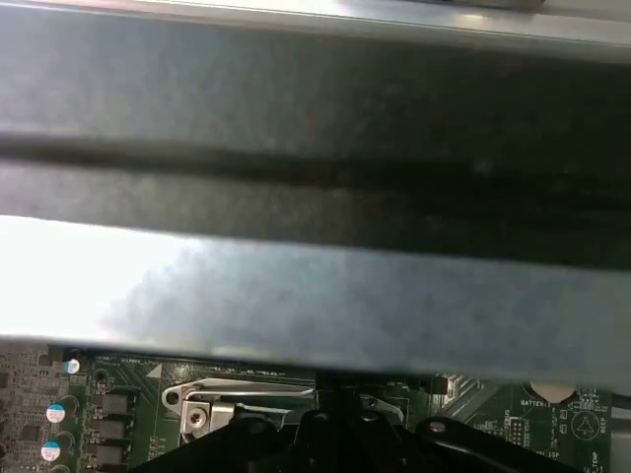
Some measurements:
Q1. i need the depth for the bright lever at pixel 243,390
Reply in plain English.
A1. The depth is 16.5 cm.

Q2. Point 416,438 and point 544,24: how much farther off is the second one? Reply in plain English.
A2. 7.4 cm.

Q3. what is distance of point 317,432 to the camera
Reply in plain English.
A3. 13.1 cm or so.

Q4. Give the depth of point 472,400 relative to the camera. Reply in plain English.
A4. The depth is 16.8 cm.

Q5. distance camera point 390,403
Reply in plain English.
A5. It's about 18.4 cm away.

Q6. Which is closer to where the photo was taken from, point 425,401 or point 566,33? Reply in plain English.
A6. Going with point 425,401.

